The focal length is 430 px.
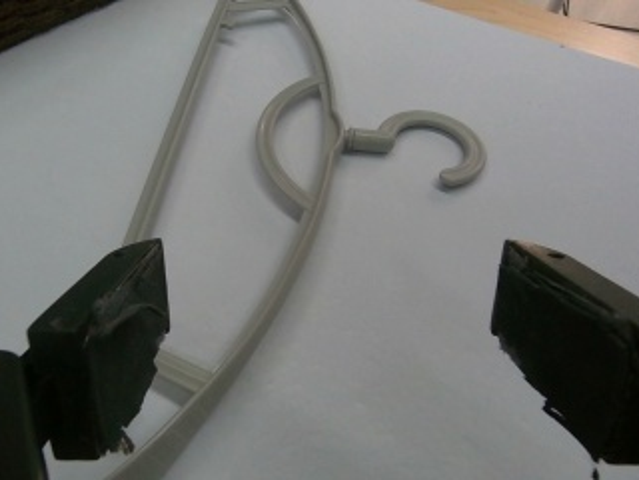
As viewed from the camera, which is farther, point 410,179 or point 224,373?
point 410,179

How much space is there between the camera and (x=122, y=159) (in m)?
0.250

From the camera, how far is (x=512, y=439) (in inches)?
6.75

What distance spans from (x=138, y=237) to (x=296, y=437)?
0.125 meters

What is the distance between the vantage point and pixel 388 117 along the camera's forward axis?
0.284 meters

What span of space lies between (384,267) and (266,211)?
0.069m

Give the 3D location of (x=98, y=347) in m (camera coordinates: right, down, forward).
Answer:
(-0.035, 0.017, 0.066)

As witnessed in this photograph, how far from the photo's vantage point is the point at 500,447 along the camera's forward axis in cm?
17.0

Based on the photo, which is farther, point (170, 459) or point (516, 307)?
point (170, 459)

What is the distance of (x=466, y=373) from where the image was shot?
0.186m

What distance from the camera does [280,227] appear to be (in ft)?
0.747

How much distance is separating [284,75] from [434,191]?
0.460ft

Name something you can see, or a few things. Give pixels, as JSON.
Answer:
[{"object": "hanger", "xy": [312, 231]}]

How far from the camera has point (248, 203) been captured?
0.236m

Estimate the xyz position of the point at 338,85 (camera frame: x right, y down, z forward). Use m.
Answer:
(0.013, -0.107, 0.302)

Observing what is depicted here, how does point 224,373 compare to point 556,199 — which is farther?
point 556,199

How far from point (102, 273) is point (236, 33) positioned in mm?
310

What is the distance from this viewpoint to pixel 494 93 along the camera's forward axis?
0.304 meters
